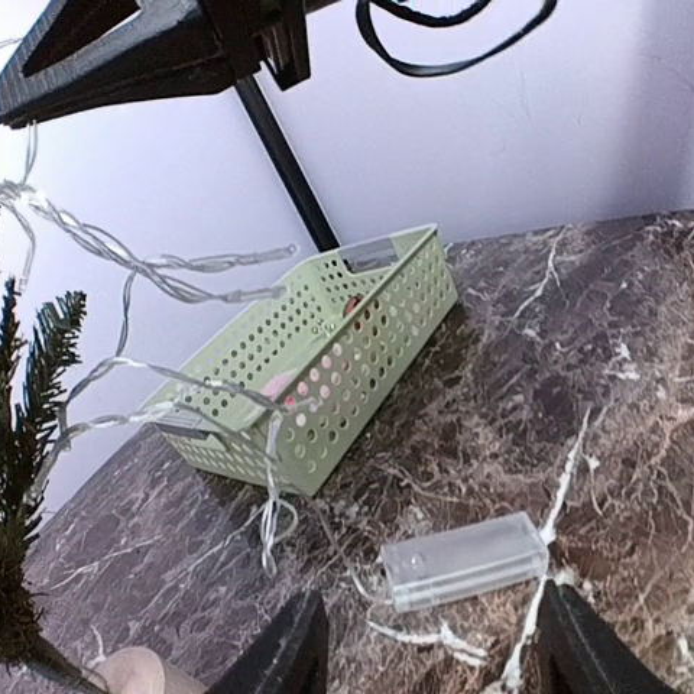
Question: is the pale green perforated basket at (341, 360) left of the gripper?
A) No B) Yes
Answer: B

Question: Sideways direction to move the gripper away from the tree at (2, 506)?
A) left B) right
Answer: B

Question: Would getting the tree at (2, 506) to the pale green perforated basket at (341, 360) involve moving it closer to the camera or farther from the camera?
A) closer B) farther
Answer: B

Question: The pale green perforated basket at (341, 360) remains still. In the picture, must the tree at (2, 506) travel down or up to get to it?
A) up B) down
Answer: A

